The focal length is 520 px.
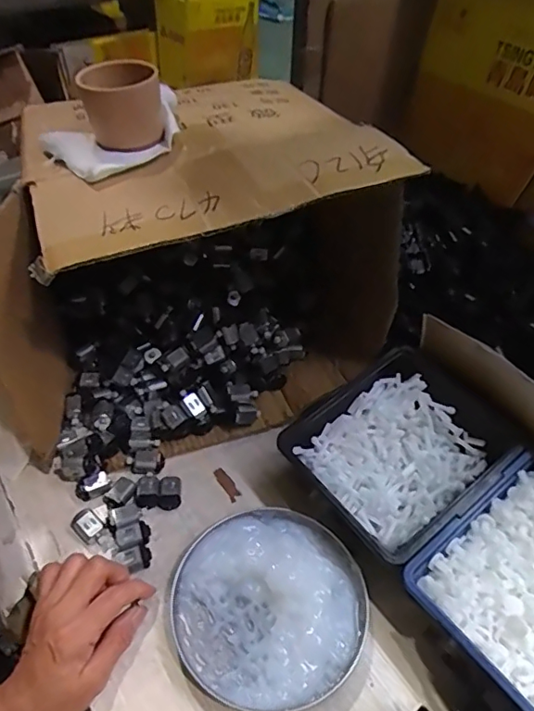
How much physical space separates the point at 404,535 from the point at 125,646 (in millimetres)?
224

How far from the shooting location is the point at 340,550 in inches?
16.67

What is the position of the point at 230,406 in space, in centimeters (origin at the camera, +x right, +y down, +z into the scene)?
(-3.6, 5.1, 50.8)

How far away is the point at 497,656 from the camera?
1.101 feet

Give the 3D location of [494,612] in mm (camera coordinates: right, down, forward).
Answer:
(157, 178, 357)

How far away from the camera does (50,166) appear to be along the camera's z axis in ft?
1.35

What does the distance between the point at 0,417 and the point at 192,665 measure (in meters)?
0.26

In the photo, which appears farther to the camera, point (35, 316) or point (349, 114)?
point (349, 114)

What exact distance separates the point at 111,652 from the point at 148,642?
0.03m

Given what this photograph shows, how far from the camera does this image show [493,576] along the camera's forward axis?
36.8cm

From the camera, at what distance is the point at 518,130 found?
0.59 meters

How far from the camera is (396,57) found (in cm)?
64.4

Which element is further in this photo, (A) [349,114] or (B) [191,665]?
(A) [349,114]

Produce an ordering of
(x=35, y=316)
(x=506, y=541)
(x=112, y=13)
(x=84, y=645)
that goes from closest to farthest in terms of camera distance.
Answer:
(x=84, y=645) < (x=506, y=541) < (x=35, y=316) < (x=112, y=13)

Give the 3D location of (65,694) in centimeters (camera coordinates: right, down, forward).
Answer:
(-13.0, 21.9, 33.3)

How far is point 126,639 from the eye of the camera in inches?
14.60

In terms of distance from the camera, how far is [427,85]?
668 mm

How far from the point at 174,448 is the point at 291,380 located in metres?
0.14

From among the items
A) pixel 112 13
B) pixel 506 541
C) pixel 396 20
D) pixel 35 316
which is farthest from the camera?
pixel 112 13

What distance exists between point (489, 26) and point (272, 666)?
0.68 meters

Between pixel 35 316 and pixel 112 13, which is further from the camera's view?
pixel 112 13

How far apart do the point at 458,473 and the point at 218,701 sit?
10.21 inches

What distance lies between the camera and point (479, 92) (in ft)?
2.02
